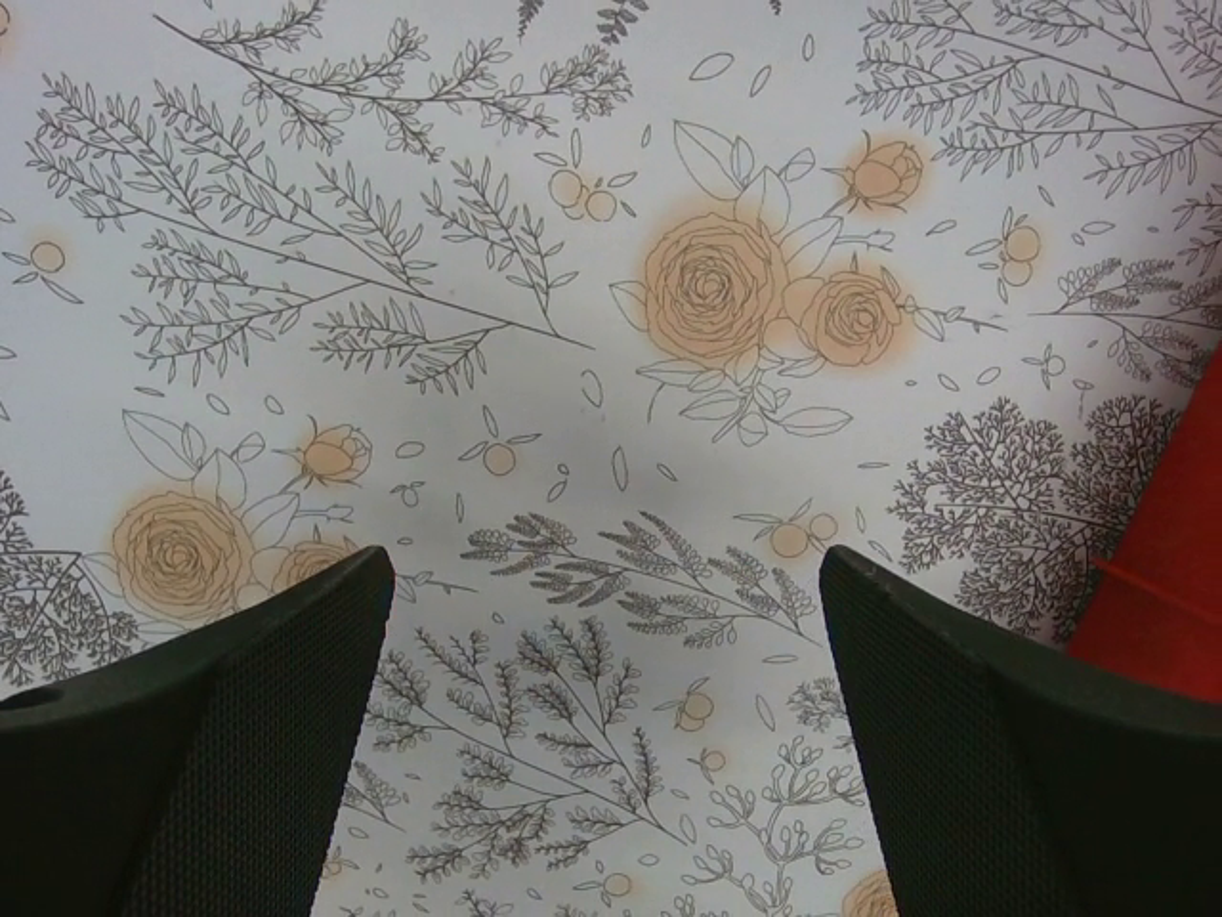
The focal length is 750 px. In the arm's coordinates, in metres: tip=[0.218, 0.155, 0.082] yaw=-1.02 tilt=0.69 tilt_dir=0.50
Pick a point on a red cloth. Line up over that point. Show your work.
Red cloth: pixel (1152, 625)
Where the gripper would land: (599, 488)
Gap right in the picture ≈ 0.147 m
Gap up in the picture ≈ -0.033 m
Picture right, in the arm's axes = (cos(yaw), sin(yaw)) = (cos(-1.02), sin(-1.02)) = (0.523, -0.852)
Picture up, in the arm's axes = (-sin(yaw), cos(yaw)) = (0.852, 0.523)
Move = gap right · picture right + gap up · picture up = 0.147 · (0.523, -0.852) + (-0.033) · (0.852, 0.523) = (0.049, -0.143) m
New position = tip + move = (0.218, 0.155) + (0.049, -0.143) = (0.267, 0.012) m
Distance to move = √(0.049² + (-0.143)²) = 0.151 m
Lined up before the move (within 0.02 m)? 0.151 ≥ 0.02, so no
